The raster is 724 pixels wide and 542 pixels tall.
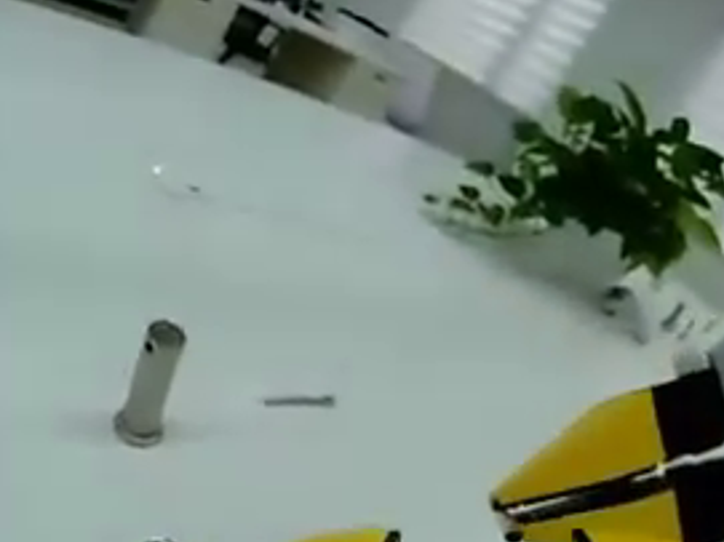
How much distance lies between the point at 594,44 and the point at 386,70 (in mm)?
1223

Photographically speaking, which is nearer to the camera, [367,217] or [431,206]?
[367,217]

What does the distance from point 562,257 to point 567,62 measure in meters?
2.42

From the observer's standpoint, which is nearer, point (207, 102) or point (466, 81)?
point (207, 102)

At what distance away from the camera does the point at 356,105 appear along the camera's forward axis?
3267 mm

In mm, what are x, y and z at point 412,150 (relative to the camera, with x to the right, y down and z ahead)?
(113, -278, 1288)

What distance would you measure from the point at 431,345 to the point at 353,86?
2928 millimetres

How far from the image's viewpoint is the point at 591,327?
807mm

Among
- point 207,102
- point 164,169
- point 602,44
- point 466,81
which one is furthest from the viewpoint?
point 602,44

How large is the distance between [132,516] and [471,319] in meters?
0.44

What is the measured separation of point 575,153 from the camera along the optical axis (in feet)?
2.94

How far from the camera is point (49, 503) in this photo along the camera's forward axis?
205 mm

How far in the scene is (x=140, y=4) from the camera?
117.65 inches

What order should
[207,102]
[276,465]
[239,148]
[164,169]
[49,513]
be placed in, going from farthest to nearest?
1. [207,102]
2. [239,148]
3. [164,169]
4. [276,465]
5. [49,513]

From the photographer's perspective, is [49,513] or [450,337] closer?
[49,513]

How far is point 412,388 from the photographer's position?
1.409 ft

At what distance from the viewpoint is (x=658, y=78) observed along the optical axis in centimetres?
248.4

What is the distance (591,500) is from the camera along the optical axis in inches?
5.23

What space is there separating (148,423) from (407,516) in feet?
0.51

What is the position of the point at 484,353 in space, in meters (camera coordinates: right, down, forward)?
(0.120, 0.082, 0.544)

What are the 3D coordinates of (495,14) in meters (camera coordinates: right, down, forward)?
(0.816, -1.698, 3.380)

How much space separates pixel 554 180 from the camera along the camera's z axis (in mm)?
884

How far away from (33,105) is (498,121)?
1.33 metres
